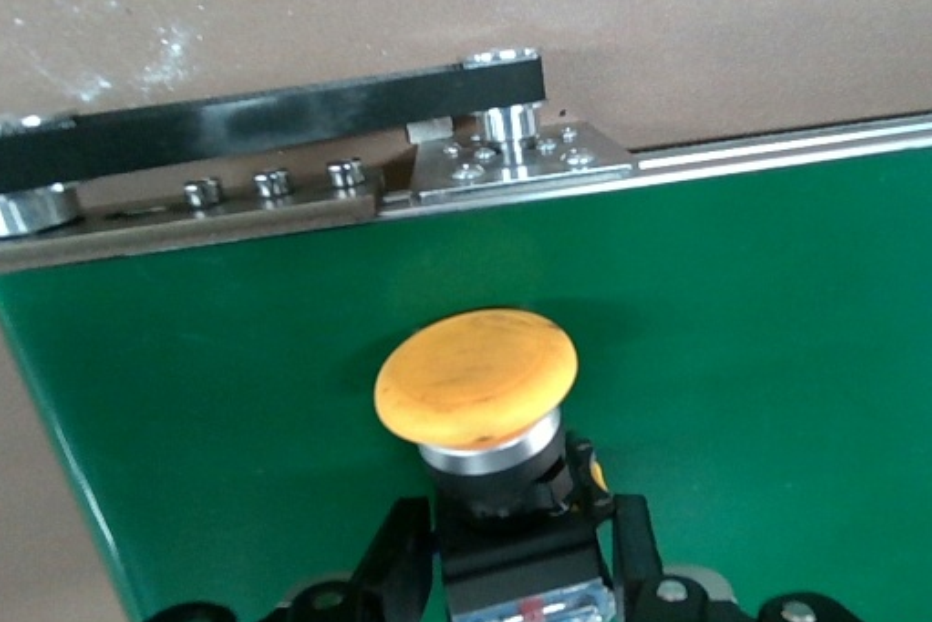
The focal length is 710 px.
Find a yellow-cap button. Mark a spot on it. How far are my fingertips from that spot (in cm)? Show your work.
Where the fingertips would meet: at (519, 535), depth ≈ 16.4 cm
Yellow-cap button: at (475, 378), depth ≈ 12.8 cm
Ahead = object depth − fingertip depth = 12.8 − 16.4 = -3.6 cm
Right of the fingertips ≈ -0.6 cm
Down from the fingertips ≈ -4.2 cm
Total distance = √(ahead² + right² + down²) = √((-3.6)² + (-0.6)² + (-4.2)²) = 5.6 cm
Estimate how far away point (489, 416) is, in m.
0.121
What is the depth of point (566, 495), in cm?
13.8
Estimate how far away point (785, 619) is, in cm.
10.6
